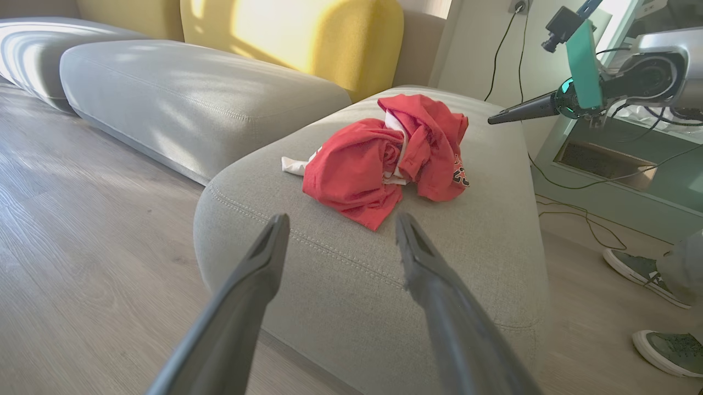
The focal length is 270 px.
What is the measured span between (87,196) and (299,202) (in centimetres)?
87.7

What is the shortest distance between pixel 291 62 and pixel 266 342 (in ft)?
3.431

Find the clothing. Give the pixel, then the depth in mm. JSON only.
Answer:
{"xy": [379, 158], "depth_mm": 353}

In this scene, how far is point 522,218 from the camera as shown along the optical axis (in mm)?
419

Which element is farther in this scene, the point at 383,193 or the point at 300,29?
the point at 300,29

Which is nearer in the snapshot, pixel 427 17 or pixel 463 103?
pixel 463 103

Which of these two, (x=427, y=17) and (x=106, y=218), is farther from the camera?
(x=427, y=17)

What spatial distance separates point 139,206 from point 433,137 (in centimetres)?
89.6

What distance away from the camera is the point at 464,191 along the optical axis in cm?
43.8

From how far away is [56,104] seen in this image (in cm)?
119.9

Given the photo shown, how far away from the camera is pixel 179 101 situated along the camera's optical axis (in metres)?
0.750

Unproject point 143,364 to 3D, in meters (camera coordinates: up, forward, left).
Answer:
(-0.324, 0.482, 0.380)

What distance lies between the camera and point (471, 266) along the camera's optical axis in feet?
1.066

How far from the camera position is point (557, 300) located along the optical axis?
755mm

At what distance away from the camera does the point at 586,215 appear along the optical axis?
1122 mm

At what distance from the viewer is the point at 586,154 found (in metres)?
1.135

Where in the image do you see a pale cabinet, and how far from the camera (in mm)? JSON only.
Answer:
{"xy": [604, 165], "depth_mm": 1113}

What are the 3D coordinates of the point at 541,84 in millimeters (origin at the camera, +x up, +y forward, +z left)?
(473, 1189, -860)

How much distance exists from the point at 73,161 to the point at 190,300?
2.791ft
